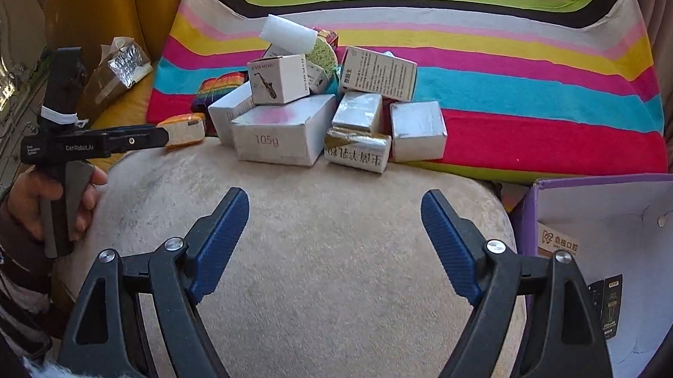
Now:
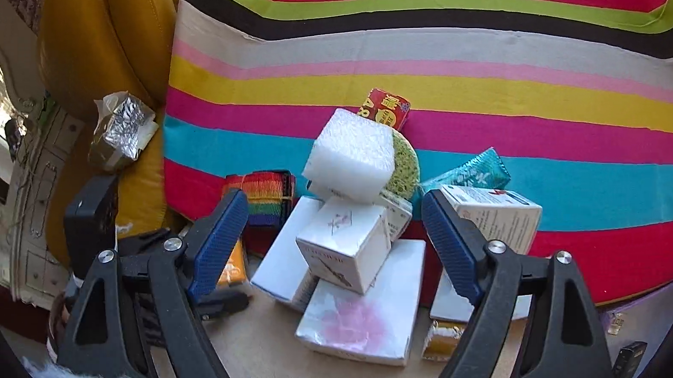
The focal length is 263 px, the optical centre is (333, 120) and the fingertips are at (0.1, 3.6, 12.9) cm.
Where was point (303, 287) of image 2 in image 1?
[244, 104]
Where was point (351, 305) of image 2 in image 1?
[275, 110]
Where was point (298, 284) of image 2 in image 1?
[240, 101]
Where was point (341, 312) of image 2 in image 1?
[267, 112]
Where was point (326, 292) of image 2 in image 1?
[259, 109]
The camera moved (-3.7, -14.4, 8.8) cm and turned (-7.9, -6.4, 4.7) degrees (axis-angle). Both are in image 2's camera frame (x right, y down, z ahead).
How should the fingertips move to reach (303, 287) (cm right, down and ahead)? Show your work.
Match in image 1: (244, 104)
Lens distortion: too large to triangulate
Estimated depth ≈ 14.2 cm
Right of the camera ≈ -1.9 cm
Down from the camera ≈ 10.6 cm
From the fingertips = (right, down, depth) − fingertips = (-1.9, 10.6, 14.2) − (0.1, 3.6, 12.9) = (-2.0, 7.0, 1.3) cm
Between the fingers? no
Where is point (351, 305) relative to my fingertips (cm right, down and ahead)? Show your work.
Match in image 1: (275, 110)
Lens distortion: too large to triangulate
Estimated depth ≈ 12.7 cm
Right of the camera ≈ 1.0 cm
Down from the camera ≈ 11.0 cm
From the fingertips = (right, down, depth) − fingertips = (1.0, 11.0, 12.7) − (0.1, 3.6, 12.9) = (0.9, 7.4, -0.2) cm
Between the fingers? no
